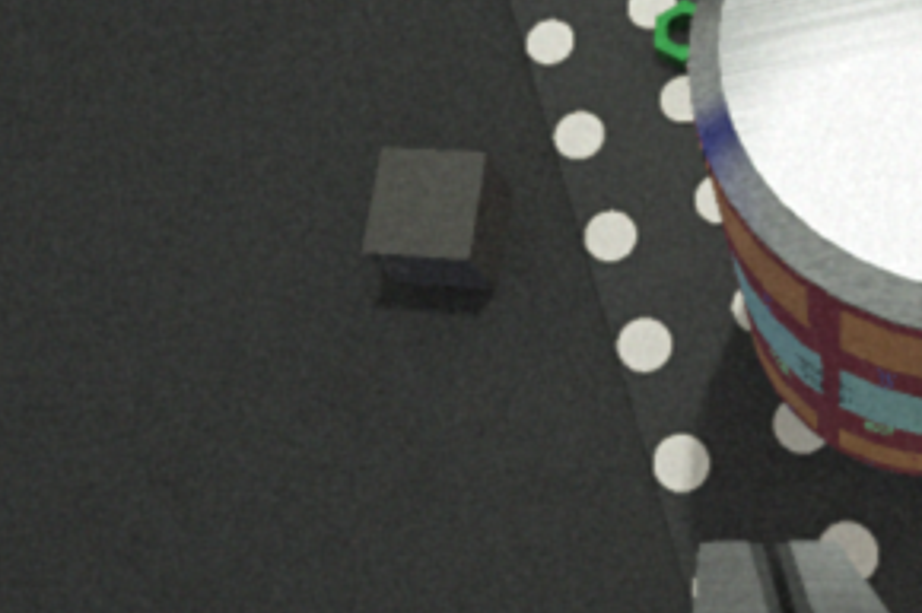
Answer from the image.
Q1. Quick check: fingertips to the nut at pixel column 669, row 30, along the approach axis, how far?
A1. 20 centimetres.

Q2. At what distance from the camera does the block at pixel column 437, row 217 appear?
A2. 25 centimetres.

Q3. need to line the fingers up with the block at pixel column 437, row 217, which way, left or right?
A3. Left.

